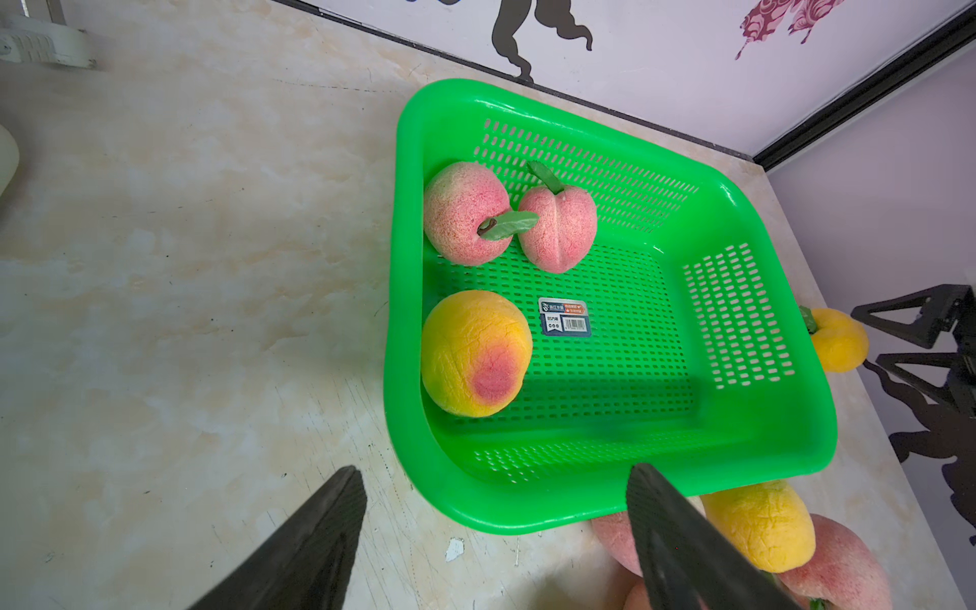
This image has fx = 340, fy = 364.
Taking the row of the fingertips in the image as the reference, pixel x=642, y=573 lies below it.
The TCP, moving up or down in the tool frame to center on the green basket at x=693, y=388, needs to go 16 centimetres down.
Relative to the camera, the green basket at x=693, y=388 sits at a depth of 36 centimetres.
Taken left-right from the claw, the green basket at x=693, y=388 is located 21 centimetres right.
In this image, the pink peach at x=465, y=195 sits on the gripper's left.
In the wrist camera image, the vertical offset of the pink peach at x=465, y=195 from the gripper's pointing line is 4 centimetres up.
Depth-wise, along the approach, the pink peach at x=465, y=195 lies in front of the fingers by 17 centimetres.
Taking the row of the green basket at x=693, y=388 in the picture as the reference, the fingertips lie below it.
